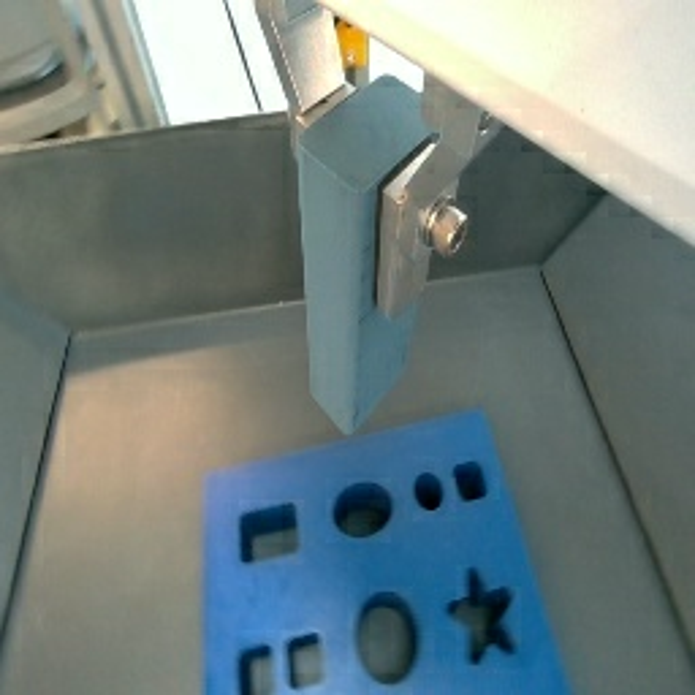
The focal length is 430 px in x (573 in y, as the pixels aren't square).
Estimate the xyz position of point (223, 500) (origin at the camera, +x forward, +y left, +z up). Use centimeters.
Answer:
(32.2, 8.8, -8.8)

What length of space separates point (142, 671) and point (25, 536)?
0.474 feet

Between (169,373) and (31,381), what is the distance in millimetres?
128

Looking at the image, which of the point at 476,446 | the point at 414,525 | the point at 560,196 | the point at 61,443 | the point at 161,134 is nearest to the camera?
the point at 414,525

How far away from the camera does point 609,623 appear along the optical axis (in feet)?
1.06

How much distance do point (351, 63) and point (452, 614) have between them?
14.29 inches

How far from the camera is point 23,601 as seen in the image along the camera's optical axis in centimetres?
34.1

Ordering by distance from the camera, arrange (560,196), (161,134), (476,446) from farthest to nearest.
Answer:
(560,196) > (161,134) > (476,446)

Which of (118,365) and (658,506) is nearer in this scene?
(658,506)

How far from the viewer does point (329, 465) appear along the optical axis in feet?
1.09

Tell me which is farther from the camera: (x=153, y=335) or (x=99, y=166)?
(x=153, y=335)

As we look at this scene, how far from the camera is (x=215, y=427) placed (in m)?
0.40

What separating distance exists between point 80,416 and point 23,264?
123mm

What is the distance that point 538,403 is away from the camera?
40.2 cm

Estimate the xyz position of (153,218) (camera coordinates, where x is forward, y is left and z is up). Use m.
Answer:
(0.402, 0.178, 0.092)

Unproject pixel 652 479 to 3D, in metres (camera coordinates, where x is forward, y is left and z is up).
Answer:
(0.345, -0.258, -0.082)

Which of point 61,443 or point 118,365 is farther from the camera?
point 118,365

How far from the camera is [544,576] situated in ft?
1.11

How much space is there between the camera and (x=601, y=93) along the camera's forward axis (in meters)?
0.06

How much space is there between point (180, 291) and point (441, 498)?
0.30 meters

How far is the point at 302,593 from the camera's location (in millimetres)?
293

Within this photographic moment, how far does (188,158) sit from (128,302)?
14.0 cm

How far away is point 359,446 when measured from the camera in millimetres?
337
